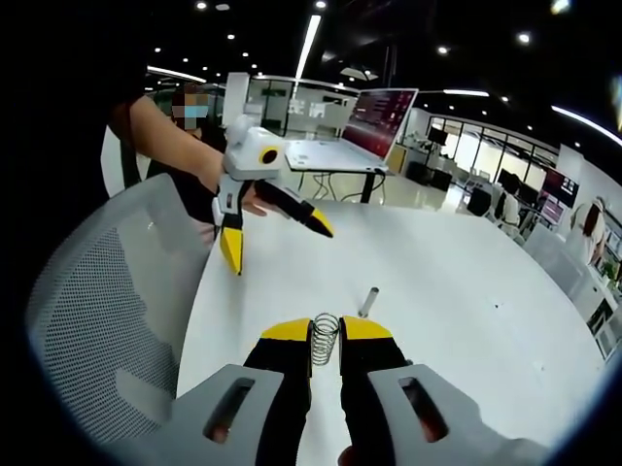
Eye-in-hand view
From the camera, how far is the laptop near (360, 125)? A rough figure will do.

Approximately 642 millimeters.

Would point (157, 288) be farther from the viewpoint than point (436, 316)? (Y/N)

N.

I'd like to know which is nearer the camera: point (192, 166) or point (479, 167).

Point (192, 166).

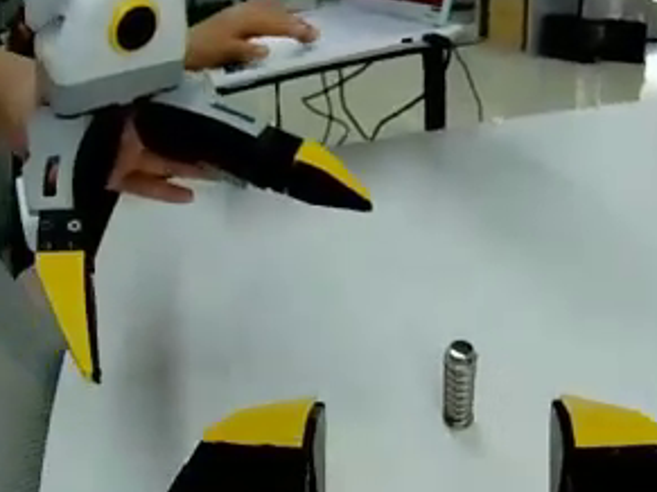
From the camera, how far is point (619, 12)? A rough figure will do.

Approximately 4121 millimeters.

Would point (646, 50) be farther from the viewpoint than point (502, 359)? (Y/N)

Y.

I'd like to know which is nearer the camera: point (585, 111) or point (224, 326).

Point (224, 326).

